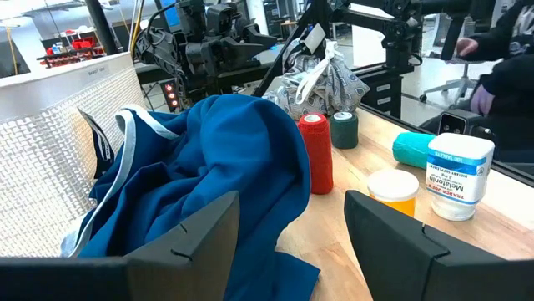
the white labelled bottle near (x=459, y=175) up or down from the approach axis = down
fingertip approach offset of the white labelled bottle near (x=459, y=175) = 0.140m
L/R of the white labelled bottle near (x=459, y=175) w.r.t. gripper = right
